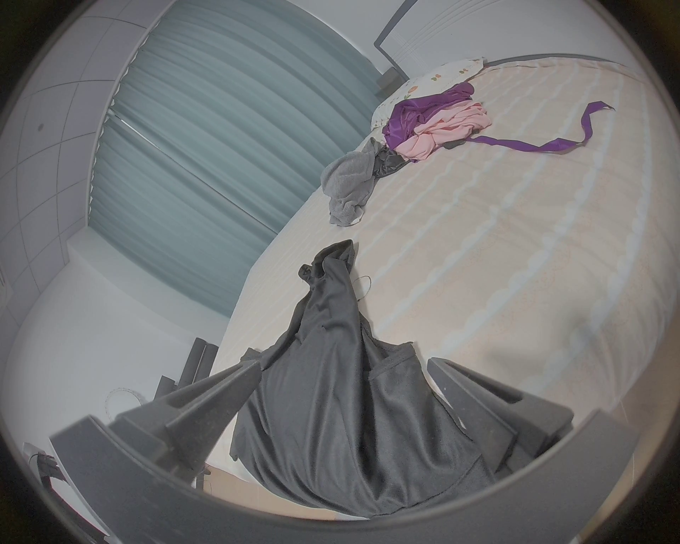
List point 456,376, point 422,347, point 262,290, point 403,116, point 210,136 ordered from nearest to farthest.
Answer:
point 456,376 → point 422,347 → point 403,116 → point 262,290 → point 210,136

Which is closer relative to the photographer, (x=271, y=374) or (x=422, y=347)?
(x=422, y=347)

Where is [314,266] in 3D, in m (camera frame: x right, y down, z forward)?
(-0.055, -0.012, 0.404)

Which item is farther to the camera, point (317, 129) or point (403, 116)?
point (317, 129)

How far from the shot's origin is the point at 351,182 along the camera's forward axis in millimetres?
460

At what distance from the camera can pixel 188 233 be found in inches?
63.10

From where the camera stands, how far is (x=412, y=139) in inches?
14.20

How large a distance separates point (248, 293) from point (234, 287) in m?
1.301

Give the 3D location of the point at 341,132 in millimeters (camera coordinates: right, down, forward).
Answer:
(21, -1148, 1285)

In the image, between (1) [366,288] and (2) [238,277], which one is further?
(2) [238,277]

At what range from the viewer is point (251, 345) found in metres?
0.545

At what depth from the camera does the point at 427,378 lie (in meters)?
0.151

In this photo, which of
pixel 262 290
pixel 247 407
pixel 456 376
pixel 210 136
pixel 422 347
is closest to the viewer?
pixel 456 376

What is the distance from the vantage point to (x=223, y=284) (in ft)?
6.730

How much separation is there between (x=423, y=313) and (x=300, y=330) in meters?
0.244

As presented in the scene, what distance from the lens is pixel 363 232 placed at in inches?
15.48

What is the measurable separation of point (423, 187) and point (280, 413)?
0.492 metres

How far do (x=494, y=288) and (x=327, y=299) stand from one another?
25.4cm

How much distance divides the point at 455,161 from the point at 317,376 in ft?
1.458

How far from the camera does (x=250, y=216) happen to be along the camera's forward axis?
1.615 metres

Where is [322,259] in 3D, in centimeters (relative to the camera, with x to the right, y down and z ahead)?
(-3.6, -2.9, 39.7)

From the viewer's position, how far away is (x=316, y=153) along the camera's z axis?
136.6 cm

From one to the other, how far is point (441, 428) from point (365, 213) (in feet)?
1.420
